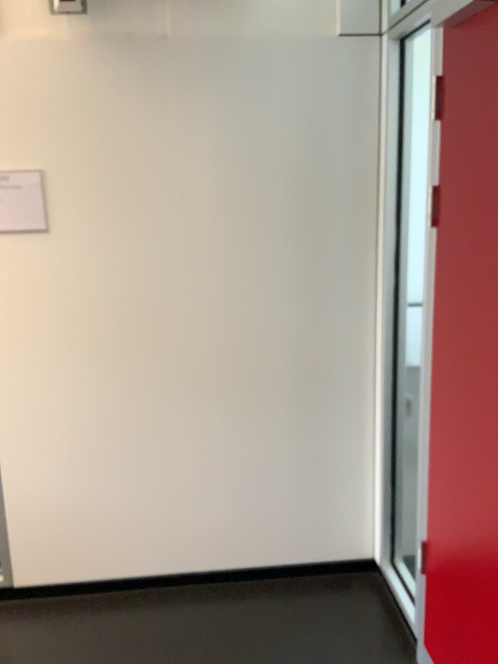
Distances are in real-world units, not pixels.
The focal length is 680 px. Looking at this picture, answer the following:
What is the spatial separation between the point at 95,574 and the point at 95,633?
0.29 m

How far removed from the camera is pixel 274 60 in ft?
8.03

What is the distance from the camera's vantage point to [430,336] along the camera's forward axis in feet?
6.57

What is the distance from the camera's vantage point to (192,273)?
8.44ft

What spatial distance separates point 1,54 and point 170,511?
1.82m

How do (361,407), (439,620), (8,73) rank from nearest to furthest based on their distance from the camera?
(439,620), (8,73), (361,407)

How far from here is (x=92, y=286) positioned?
8.34 feet

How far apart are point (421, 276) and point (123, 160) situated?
47.4 inches

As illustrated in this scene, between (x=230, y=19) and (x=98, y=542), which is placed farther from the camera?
(x=98, y=542)

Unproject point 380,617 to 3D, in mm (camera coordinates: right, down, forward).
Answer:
(501, 1090, 2569)

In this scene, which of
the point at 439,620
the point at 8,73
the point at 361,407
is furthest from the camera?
the point at 361,407

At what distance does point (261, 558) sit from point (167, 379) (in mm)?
878

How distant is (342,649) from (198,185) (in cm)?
176

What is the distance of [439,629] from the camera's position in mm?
2068

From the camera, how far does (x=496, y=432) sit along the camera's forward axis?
1.62 m

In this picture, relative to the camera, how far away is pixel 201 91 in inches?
96.1

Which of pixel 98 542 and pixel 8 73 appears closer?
pixel 8 73

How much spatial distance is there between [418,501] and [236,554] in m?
0.95

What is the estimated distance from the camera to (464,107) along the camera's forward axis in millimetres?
1718

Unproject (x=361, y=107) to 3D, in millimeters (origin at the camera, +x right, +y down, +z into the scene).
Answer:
(418, -832, 2509)

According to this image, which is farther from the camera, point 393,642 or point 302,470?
point 302,470

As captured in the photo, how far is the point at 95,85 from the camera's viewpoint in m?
2.40

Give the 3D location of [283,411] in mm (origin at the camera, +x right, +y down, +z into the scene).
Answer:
(139, 319, 2722)
